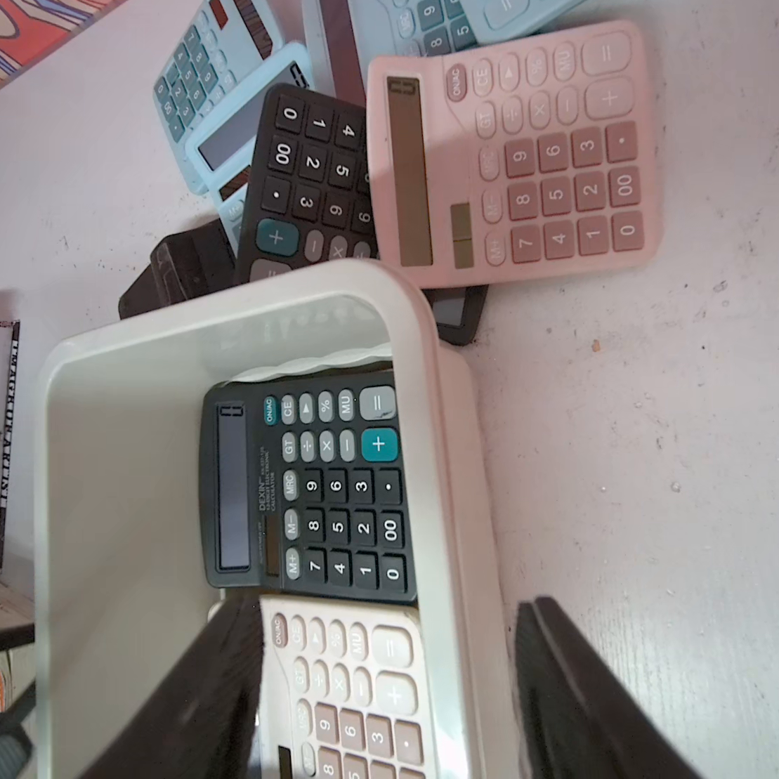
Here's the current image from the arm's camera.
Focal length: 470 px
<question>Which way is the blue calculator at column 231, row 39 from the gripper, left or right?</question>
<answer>left</answer>
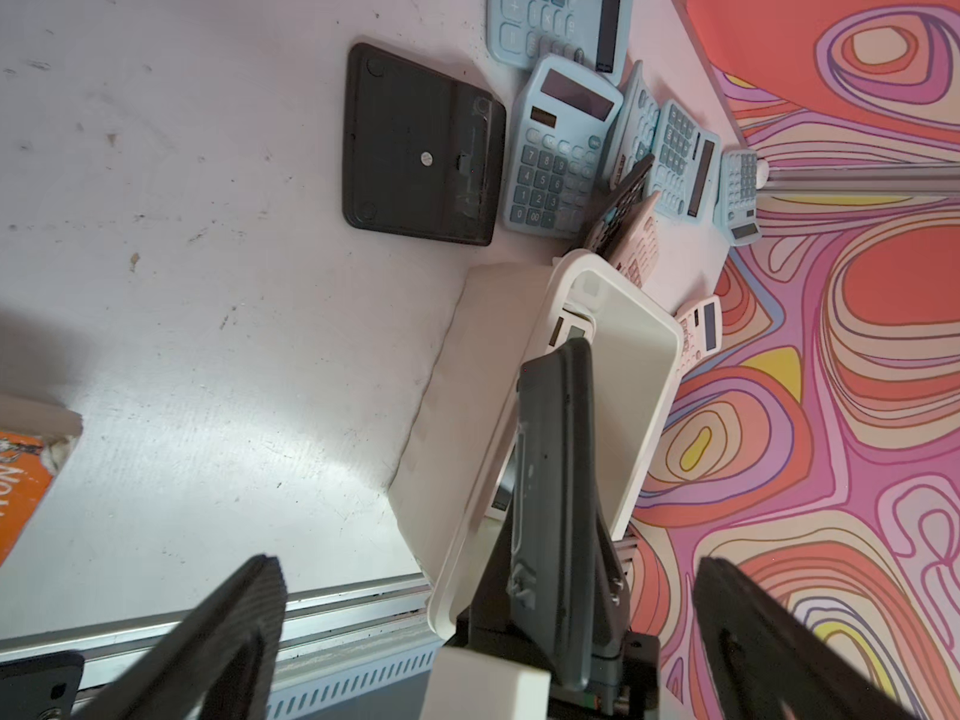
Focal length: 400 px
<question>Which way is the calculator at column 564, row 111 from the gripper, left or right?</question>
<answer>right</answer>
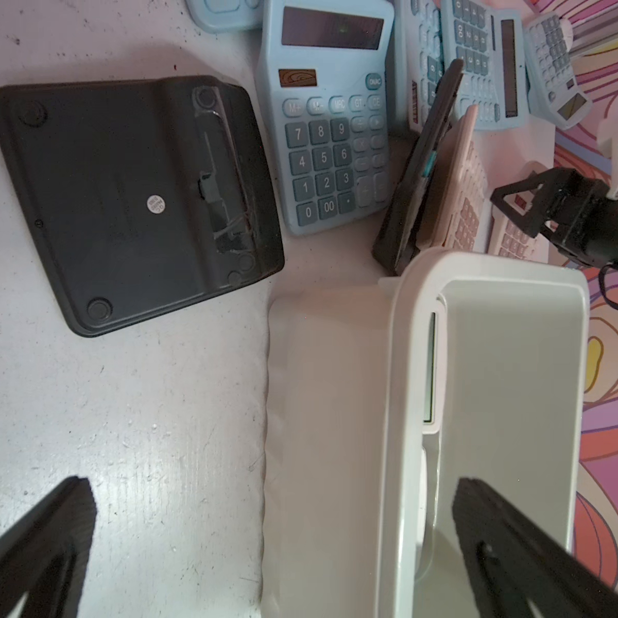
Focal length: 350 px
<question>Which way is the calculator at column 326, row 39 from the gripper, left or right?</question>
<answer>right</answer>
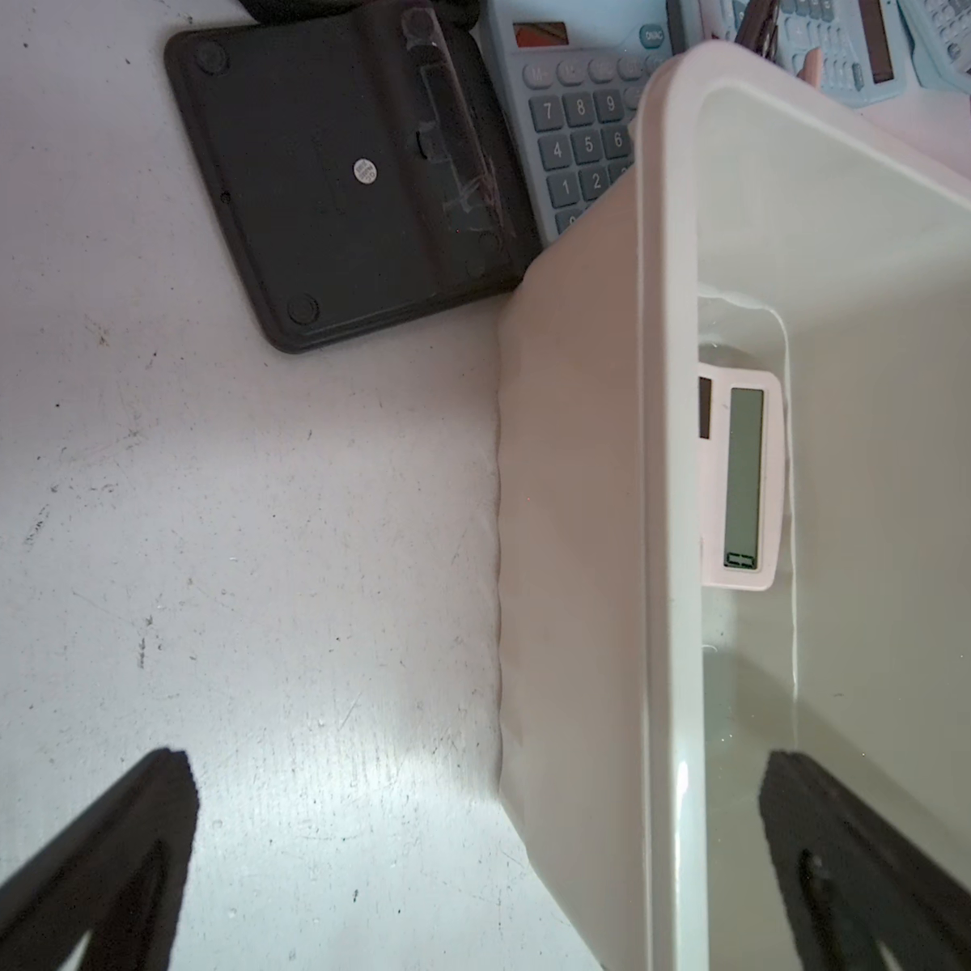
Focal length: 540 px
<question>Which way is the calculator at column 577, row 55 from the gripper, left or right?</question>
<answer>right</answer>
